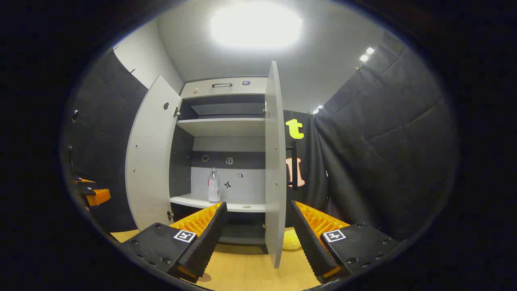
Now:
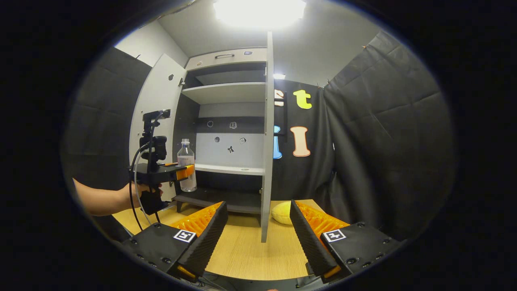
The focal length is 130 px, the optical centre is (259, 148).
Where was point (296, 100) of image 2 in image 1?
[288, 131]
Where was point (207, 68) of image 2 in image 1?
[204, 98]
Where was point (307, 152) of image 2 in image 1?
[302, 182]
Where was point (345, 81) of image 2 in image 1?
[337, 107]
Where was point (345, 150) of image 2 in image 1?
[338, 176]
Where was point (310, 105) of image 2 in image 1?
[302, 134]
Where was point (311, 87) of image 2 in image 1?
[302, 115]
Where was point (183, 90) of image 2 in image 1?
[178, 121]
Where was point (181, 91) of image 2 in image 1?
[176, 123]
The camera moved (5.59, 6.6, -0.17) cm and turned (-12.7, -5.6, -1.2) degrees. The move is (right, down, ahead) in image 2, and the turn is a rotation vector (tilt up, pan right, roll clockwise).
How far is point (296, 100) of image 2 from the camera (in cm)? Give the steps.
Same point in image 1: (288, 131)
Lens distortion: too large to triangulate
Estimated depth ≈ 117.1 cm
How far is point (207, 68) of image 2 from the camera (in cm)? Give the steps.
Same point in image 1: (204, 98)
Lens distortion: too large to triangulate
Estimated depth ≈ 53.2 cm
